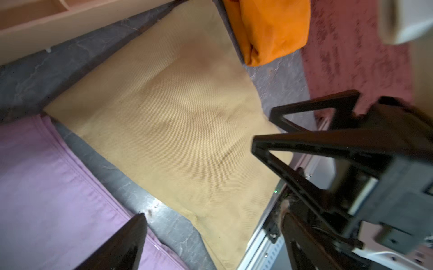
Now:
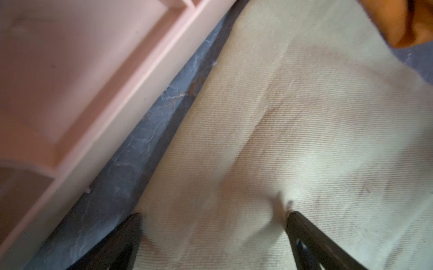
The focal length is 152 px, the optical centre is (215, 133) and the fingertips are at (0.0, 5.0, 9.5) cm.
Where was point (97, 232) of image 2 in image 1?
[46, 82]
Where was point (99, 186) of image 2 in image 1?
[59, 52]
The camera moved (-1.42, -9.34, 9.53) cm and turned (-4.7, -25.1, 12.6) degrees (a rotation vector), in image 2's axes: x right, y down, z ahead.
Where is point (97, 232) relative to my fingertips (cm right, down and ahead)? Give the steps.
Match in image 1: (46, 82)
Lens distortion: small
With the camera's turn undone = (46, 82) rotated by (4.7, 25.1, -12.6) degrees = (143, 107)
Disparity in y = 107 - 232 = -125 px
Pixels from centre = 107 - 133 = -26 px
Depth = (focal length * move down - pixels from centre * move ahead) / disparity = (152 * (-9.34) - (-26) * 9.53) / (-125) = (-1419.68 - (-247.78)) / (-125) = -1171.9 / (-125) = 9.4 cm
Right of the camera ~ -7.3 cm
Down from the camera ~ 5.8 cm
Offset = (right, down, depth) - fingertips = (-7.3, 5.8, 9.4) - (0.0, 5.0, 9.5) = (-7.3, 0.8, -0.1) cm
Would the fingertips close on that exact spot? no
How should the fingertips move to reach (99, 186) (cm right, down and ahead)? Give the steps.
Match in image 1: (59, 52)
Lens distortion: small, but non-square pixels can throw off triangulation
Depth by eye ~ 9.9 cm
Right of the camera ~ -7.6 cm
Down from the camera ~ 3.2 cm
Offset = (right, down, depth) - fingertips = (-7.6, 3.2, 9.9) - (0.0, 5.0, 9.5) = (-7.6, -1.8, 0.4) cm
Would the fingertips close on that exact spot? no
